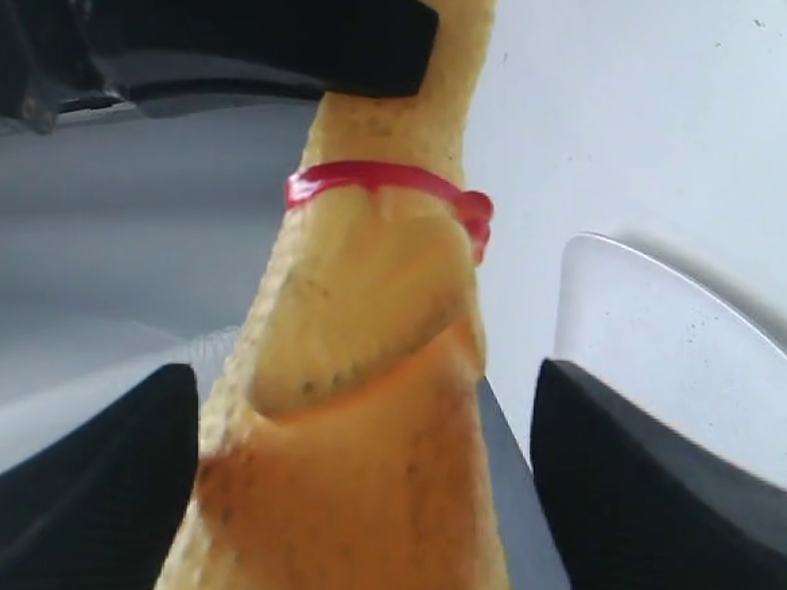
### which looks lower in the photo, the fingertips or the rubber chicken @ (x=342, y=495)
the rubber chicken @ (x=342, y=495)

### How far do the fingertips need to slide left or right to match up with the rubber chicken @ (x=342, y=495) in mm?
left: 4 millimetres

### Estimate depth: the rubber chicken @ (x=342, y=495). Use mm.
102 millimetres

